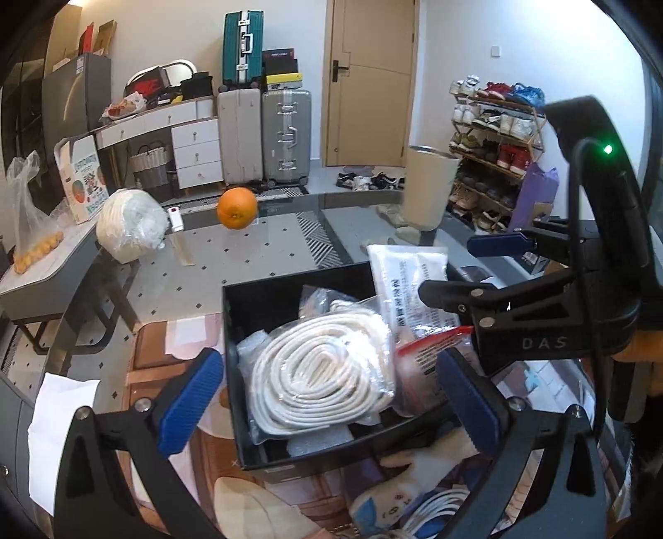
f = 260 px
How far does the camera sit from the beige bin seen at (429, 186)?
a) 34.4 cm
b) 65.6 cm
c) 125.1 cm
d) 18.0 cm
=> a)
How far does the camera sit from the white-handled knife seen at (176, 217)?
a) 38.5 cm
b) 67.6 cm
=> a)
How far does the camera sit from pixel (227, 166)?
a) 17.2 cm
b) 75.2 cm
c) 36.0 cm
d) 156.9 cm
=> d)
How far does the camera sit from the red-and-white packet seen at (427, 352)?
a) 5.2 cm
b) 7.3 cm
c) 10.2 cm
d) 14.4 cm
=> d)
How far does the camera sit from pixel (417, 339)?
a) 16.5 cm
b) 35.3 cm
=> a)
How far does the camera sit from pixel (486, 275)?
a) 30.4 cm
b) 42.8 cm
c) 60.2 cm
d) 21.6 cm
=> a)
